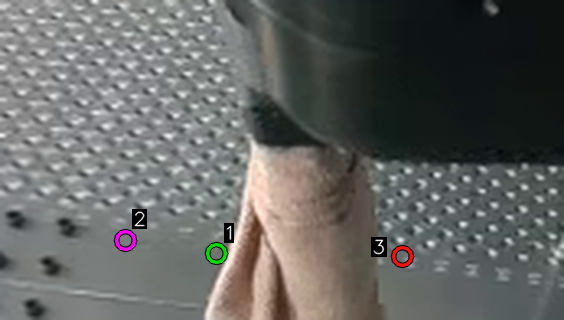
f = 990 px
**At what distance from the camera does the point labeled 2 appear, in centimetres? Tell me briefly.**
62.3 centimeters.

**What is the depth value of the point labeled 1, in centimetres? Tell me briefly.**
Around 61.8 centimeters.

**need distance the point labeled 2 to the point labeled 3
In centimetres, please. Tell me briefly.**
They're about 16.8 centimeters apart.

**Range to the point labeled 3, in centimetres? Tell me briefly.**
61.6 centimeters.

